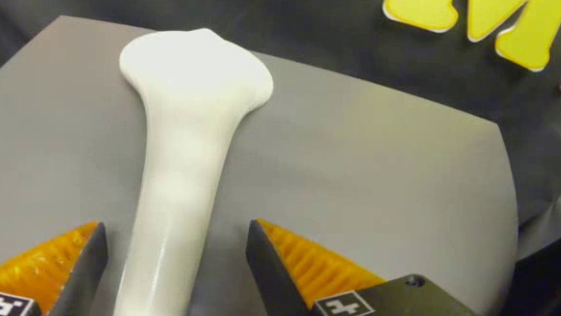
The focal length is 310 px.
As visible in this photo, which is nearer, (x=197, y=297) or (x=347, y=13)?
(x=197, y=297)

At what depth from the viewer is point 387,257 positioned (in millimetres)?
159

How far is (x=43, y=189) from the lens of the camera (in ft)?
0.40

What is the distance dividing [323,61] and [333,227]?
34.8cm

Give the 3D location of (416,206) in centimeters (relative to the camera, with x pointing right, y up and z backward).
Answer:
(9.0, -3.8, -18.4)

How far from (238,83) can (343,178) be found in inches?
3.49

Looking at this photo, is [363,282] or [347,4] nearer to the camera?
[363,282]

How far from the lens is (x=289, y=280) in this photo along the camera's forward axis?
9.8cm

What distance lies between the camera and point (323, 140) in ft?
0.63

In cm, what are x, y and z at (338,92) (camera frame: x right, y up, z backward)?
(4.4, 5.3, -22.3)

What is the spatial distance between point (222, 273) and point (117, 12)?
1.402 ft

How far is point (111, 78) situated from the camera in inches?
6.77

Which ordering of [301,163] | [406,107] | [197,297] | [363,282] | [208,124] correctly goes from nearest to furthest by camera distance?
[363,282]
[197,297]
[208,124]
[301,163]
[406,107]

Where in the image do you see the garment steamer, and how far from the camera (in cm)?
[178,179], 13.1 cm

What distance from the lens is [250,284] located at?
0.421 ft

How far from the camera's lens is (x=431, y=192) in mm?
194

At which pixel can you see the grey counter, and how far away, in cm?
[376,169], 19.1 cm

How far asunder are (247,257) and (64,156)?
0.11 m

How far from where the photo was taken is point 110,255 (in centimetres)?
11.4
